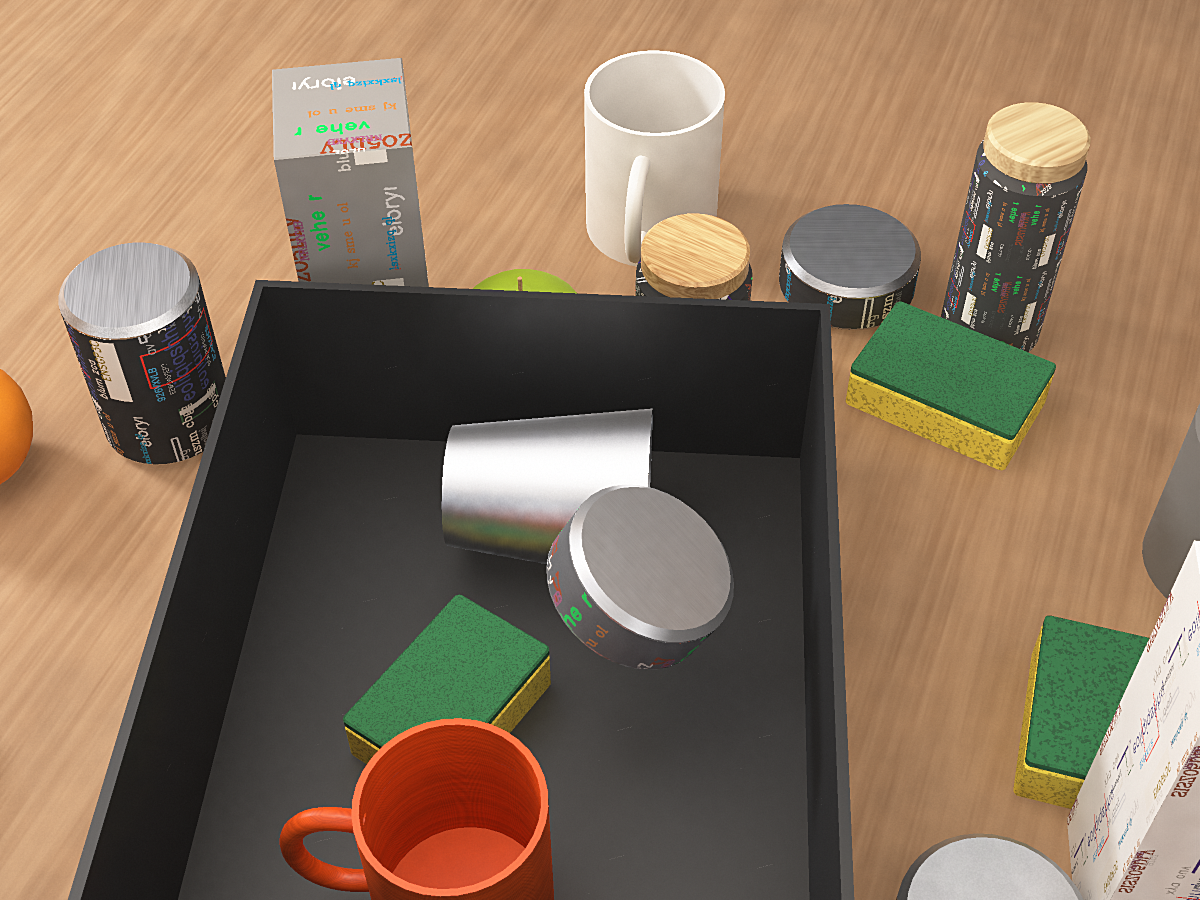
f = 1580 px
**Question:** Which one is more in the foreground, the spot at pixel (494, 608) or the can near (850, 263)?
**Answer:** spot at pixel (494, 608)

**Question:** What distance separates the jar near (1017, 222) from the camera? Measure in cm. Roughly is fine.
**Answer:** 87

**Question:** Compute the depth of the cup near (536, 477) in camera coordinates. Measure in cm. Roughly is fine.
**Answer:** 79

